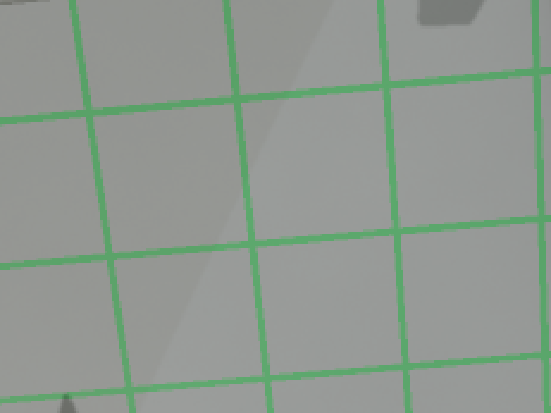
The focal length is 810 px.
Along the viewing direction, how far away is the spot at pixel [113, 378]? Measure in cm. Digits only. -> 16.4
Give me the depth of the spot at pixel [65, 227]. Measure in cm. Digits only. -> 15.9
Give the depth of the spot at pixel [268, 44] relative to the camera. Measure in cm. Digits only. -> 15.0
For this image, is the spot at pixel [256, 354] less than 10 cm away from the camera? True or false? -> False
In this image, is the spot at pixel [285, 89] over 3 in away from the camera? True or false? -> True
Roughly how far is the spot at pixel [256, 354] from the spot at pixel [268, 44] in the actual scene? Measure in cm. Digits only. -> 6.1
